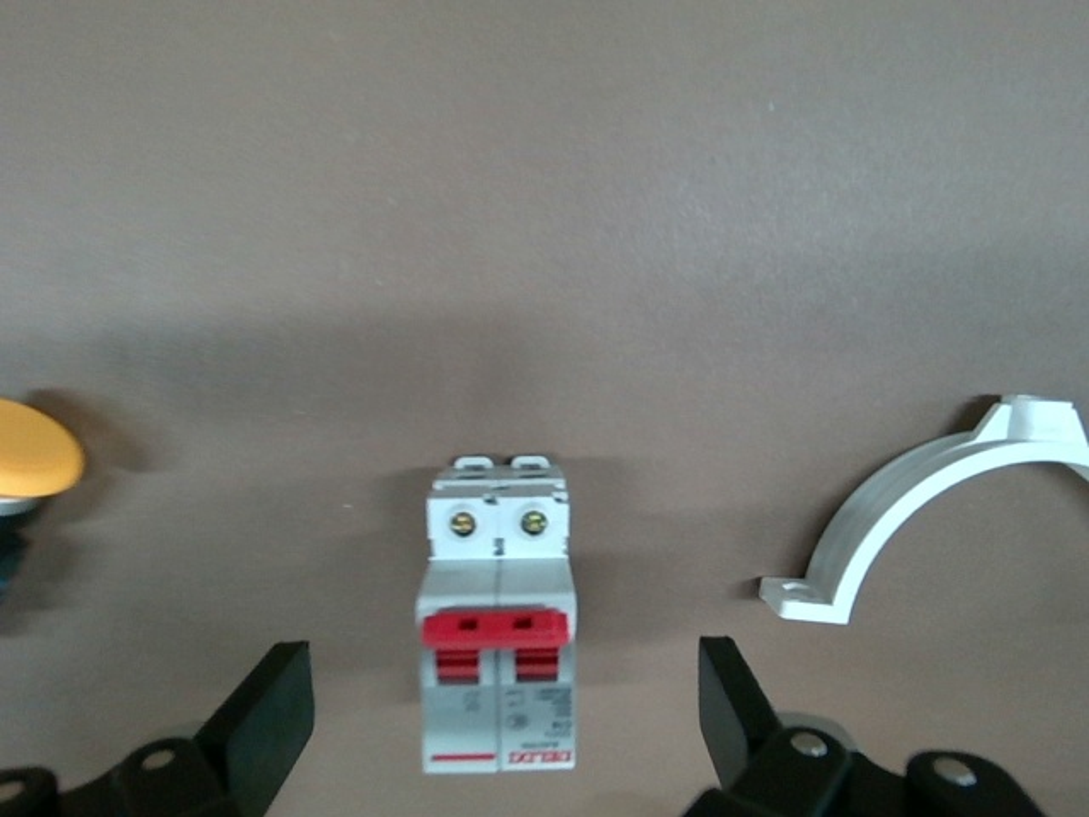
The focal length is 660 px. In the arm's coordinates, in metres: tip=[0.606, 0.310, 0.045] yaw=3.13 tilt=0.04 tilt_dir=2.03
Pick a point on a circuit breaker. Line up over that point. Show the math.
Circuit breaker: at (496, 637)
Where the gripper would land: (505, 650)
Offset right in the image ≈ -0.001 m
Offset up in the image ≈ 0.015 m
Image right, in the arm's axes = (cos(yaw), sin(yaw)) = (cos(3.13), sin(3.13)) = (-1.000, 0.012)
Image up, in the arm's axes = (-sin(yaw), cos(yaw)) = (-0.012, -1.000)
Move = offset right × image right + offset up × image up = -0.001 × (-1.000, 0.012) + 0.015 × (-0.012, -1.000) = (0.001, -0.015) m
Goal = tip + move = (0.606, 0.310) + (0.001, -0.015) = (0.607, 0.295) m
Length of the move = √(0.001² + (-0.015)²) = 0.015 m
Lined up before moving (within 0.02 m)? 0.015 < 0.02, so yes
